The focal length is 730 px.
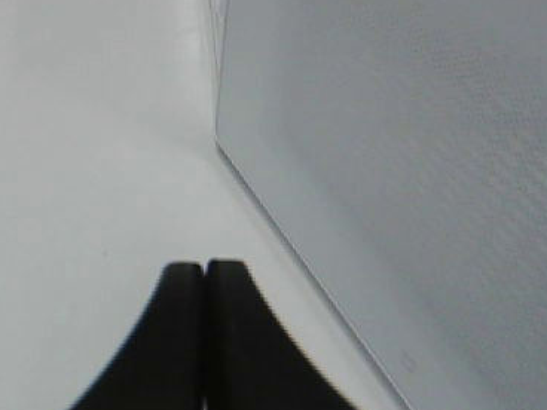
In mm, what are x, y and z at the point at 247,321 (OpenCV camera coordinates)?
(-3, 15, 98)

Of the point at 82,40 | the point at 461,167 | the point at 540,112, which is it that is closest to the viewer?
the point at 540,112

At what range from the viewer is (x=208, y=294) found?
0.345ft

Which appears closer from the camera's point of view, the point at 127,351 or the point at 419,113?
the point at 127,351

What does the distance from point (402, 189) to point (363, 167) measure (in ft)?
0.079

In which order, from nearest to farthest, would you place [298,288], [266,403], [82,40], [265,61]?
[266,403] < [265,61] < [298,288] < [82,40]

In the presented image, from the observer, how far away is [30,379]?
361 mm

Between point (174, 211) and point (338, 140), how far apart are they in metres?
0.140

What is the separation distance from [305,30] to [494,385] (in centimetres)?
15.9

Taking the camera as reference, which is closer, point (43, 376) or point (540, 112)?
point (540, 112)

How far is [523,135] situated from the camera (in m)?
0.232

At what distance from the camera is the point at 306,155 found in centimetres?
35.5

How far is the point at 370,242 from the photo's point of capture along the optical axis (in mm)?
336

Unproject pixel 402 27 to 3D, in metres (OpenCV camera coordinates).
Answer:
(0.045, -0.063, 0.259)

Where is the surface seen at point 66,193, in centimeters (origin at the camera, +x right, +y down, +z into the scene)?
(-12.3, -0.6, 43.0)

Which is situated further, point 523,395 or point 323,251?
point 323,251

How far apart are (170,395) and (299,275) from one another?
0.335 meters

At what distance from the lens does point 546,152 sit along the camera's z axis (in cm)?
22.7

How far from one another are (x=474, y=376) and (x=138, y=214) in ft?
0.677

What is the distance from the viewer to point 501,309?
274 millimetres

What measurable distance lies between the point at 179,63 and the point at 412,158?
0.873 ft

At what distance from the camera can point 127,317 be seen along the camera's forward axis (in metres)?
0.388

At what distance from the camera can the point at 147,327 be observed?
96 millimetres
